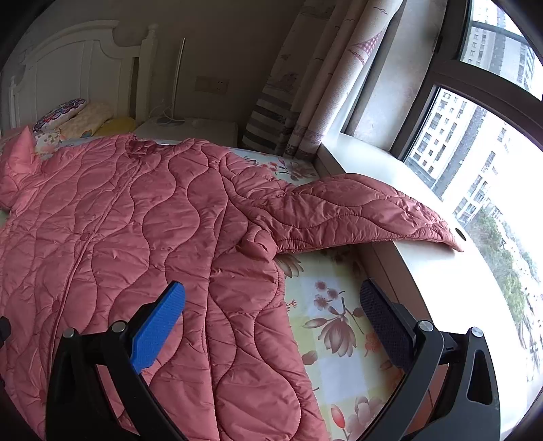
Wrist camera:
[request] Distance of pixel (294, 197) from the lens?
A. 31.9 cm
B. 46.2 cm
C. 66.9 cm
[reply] A
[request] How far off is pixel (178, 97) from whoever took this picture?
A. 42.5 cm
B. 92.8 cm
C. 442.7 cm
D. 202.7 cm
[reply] B
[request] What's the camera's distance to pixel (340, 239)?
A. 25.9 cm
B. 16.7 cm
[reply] A
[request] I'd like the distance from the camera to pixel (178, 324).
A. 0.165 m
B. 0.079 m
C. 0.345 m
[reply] A
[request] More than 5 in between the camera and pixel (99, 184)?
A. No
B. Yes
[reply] B
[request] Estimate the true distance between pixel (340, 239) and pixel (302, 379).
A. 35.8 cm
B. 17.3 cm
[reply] B
